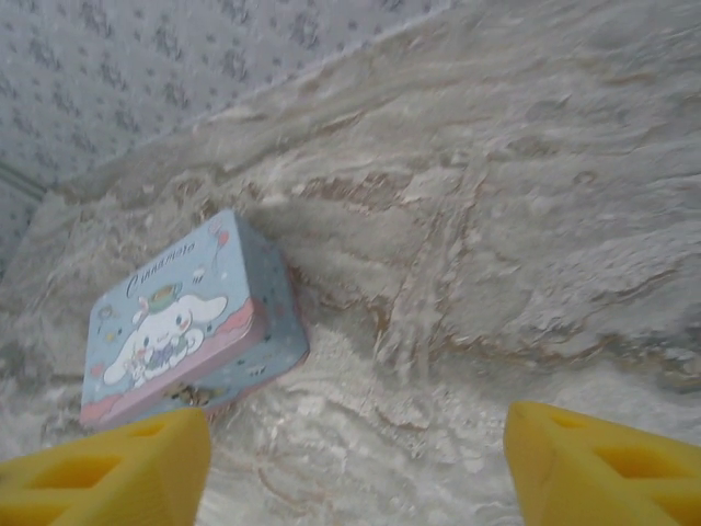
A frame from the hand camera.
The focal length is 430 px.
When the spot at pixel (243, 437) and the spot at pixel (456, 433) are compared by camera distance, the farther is the spot at pixel (243, 437).
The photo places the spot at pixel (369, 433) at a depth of 11.5 in.
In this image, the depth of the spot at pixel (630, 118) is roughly 12.0 in.
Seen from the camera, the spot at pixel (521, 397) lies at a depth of 10.1 in.
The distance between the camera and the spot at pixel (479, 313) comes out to 11.6 in.
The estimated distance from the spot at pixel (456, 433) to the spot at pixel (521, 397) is 1.8 in.
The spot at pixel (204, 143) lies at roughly 23.2 in from the camera.
